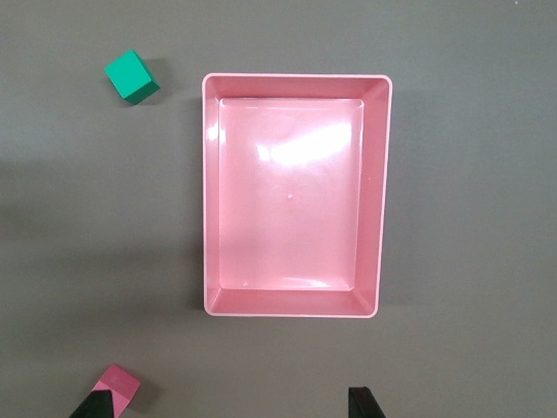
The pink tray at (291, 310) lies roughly 40.9 centimeters from the fingertips.
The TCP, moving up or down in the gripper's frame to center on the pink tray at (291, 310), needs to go 7.4 centimeters down.
